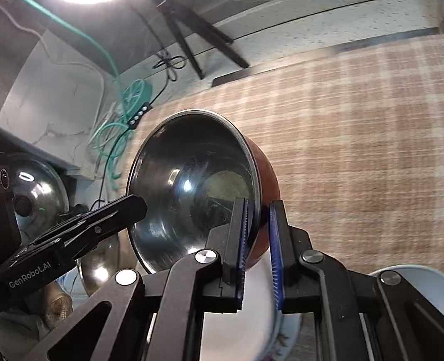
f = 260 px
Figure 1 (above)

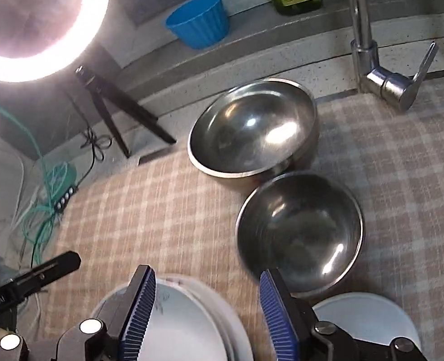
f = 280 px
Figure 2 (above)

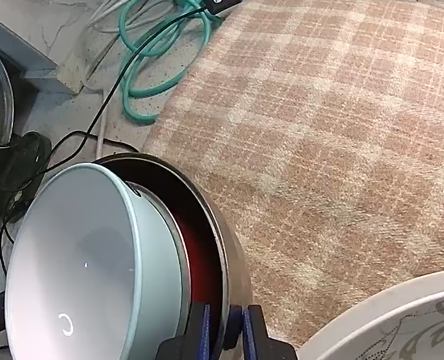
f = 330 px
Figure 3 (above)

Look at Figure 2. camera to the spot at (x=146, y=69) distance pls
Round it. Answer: 52 cm.
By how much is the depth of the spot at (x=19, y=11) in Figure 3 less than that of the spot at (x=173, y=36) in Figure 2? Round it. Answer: 21 cm.
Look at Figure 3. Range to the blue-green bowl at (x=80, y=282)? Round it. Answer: 15 cm.
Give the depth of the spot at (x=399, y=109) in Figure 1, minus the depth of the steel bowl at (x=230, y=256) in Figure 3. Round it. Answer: 8 cm.
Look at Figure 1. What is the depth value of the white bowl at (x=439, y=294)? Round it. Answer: 11 cm.
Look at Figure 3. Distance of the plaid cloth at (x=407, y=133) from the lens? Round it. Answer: 17 cm.
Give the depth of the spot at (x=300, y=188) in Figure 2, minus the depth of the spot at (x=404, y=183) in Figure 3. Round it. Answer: 9 cm.
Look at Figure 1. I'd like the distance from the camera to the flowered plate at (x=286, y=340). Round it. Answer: 19 cm.
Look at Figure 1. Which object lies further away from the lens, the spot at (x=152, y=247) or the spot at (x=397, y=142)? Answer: The spot at (x=397, y=142).
